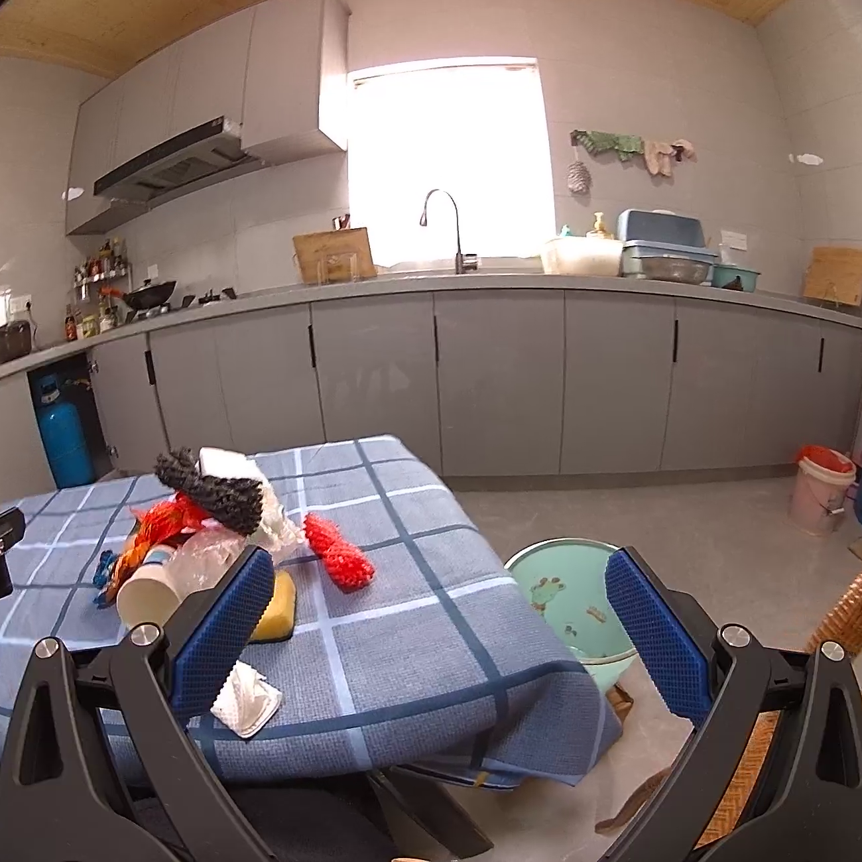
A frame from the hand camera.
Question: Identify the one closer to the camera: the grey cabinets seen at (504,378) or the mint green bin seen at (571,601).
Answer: the mint green bin

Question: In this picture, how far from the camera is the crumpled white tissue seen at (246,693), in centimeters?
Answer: around 21.1 cm

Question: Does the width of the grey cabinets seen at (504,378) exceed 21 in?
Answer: nope

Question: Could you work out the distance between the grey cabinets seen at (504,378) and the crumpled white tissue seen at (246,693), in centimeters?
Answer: around 123.2 cm

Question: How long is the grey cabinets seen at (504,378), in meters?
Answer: around 0.630 m

